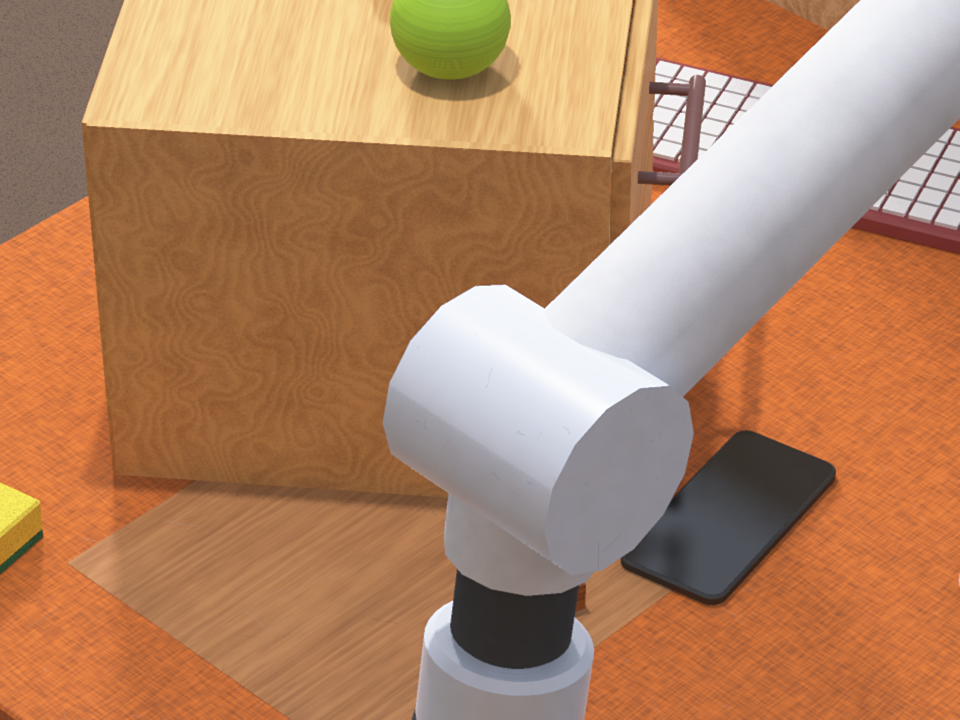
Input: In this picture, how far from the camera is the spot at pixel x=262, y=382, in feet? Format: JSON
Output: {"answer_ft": 7.2}
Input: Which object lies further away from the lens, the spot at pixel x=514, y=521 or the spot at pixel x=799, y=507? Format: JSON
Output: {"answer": "spot at pixel x=799, y=507"}
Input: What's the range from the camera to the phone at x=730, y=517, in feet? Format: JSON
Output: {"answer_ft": 7.3}
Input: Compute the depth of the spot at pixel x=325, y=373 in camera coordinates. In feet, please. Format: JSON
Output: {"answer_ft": 7.2}
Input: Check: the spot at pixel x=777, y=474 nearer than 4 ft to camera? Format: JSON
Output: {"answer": false}
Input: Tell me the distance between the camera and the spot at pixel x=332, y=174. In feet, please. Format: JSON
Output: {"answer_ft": 6.9}
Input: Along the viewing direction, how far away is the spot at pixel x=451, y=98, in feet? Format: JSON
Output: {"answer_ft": 6.9}
